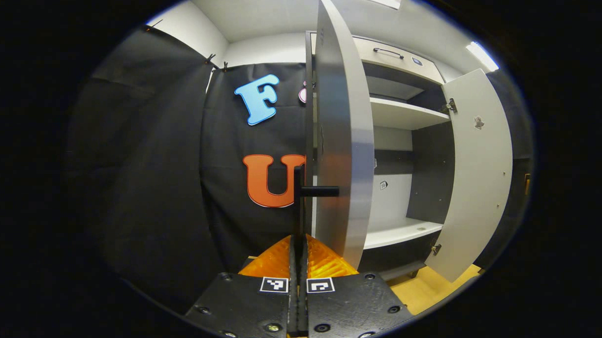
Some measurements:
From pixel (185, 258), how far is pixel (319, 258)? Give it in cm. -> 82.8
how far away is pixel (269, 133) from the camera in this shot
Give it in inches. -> 29.4
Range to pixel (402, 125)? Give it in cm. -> 50.0
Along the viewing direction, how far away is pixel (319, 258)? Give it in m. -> 0.097
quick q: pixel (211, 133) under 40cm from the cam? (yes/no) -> no
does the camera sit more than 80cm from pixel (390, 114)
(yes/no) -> no
